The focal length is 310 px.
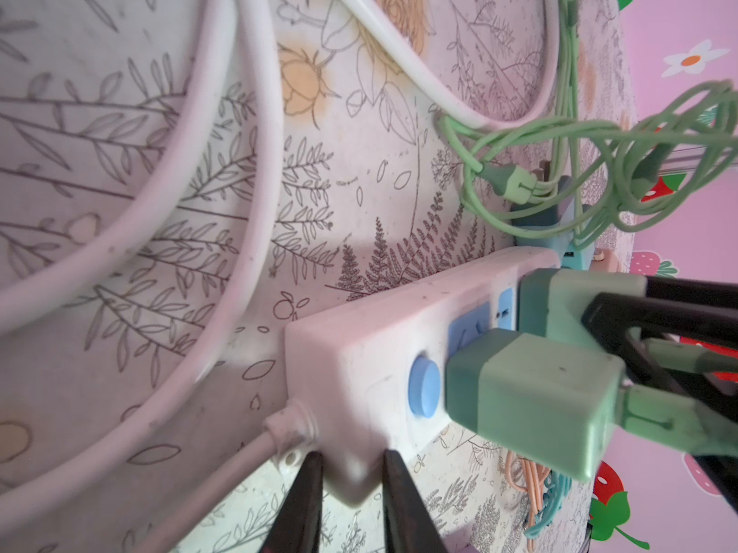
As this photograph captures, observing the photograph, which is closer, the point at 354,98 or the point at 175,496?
the point at 175,496

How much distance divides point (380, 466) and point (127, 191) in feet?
0.301

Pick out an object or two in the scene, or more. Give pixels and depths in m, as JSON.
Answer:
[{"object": "round blue button", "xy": [424, 383], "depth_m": 0.097}]

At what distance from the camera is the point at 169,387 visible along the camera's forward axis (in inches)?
2.84

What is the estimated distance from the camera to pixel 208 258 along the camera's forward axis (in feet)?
0.259

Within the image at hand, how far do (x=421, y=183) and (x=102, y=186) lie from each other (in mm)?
110

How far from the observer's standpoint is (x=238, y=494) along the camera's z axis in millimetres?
90

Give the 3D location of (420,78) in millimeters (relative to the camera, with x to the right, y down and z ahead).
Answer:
(20, -72, 124)

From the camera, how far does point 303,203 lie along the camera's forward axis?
0.319 feet

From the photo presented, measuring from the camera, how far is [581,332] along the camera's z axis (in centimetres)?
14.5

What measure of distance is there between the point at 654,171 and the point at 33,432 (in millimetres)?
220

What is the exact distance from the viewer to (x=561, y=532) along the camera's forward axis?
42.7 cm

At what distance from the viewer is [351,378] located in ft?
0.261

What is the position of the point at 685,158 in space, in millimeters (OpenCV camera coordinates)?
(594, -207, 617)

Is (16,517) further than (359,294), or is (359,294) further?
(359,294)

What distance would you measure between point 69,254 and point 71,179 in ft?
0.046

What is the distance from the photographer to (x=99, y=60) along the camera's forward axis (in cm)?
6.1

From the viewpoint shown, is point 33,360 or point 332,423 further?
point 332,423
